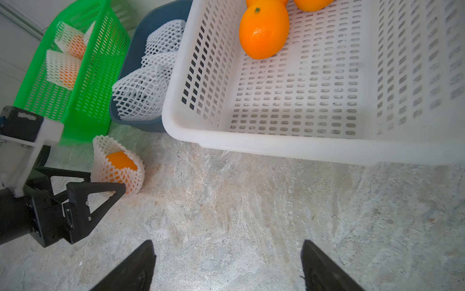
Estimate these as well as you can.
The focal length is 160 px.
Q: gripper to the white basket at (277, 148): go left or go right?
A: I'm going with right.
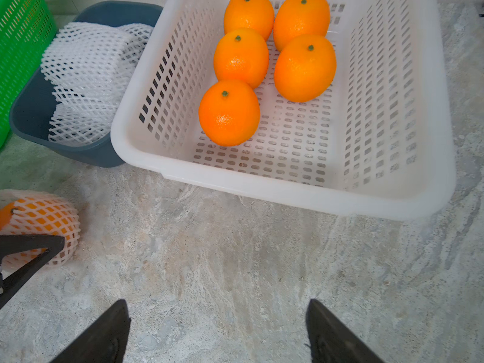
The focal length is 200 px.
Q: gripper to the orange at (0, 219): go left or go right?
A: I'm going with left.
